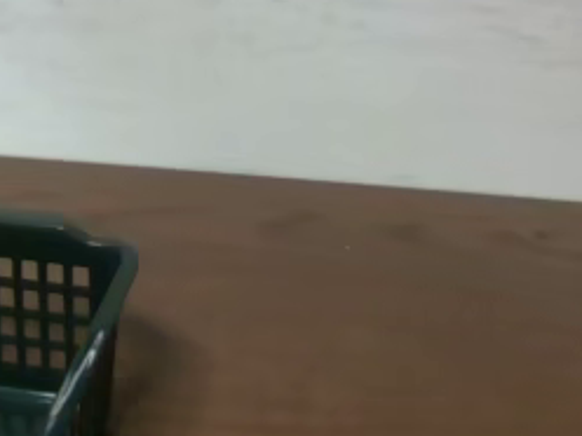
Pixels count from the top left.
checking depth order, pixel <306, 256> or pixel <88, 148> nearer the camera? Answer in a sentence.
Pixel <306, 256> and pixel <88, 148> differ in depth, and the closer of them is pixel <306, 256>.
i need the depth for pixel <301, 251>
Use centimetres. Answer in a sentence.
Looking through the camera, pixel <301, 251> is about 52.1 cm away.
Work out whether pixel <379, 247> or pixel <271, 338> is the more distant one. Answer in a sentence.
Between pixel <379, 247> and pixel <271, 338>, the object deeper in the scene is pixel <379, 247>.
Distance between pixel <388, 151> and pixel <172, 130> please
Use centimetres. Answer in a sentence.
The 3D distance between pixel <388, 151> and pixel <172, 130> comes to 17.1 cm.
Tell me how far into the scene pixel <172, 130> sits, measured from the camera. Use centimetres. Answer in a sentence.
The camera sees pixel <172, 130> at a depth of 60.8 cm.
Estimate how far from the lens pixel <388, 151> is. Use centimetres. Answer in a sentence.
The camera's distance to pixel <388, 151> comes out to 61.5 cm.
